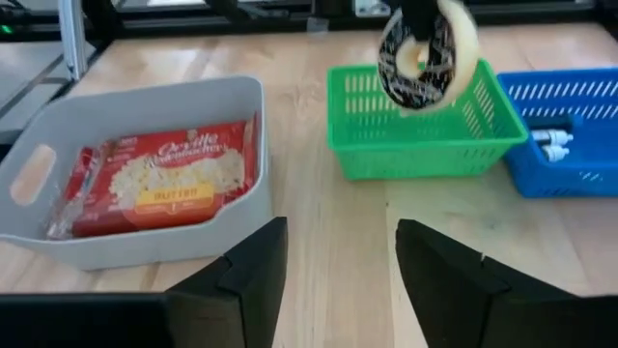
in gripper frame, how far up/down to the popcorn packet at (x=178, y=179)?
down by 35 millimeters
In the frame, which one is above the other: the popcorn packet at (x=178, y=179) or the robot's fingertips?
the popcorn packet at (x=178, y=179)
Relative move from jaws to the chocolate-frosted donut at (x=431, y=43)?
right by 75 millimeters, then up by 66 millimeters, then forward by 144 millimeters
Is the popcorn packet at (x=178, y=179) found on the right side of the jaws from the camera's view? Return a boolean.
false
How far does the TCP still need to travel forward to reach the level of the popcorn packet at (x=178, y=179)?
137 millimeters
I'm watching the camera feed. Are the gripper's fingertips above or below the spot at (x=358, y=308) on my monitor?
above
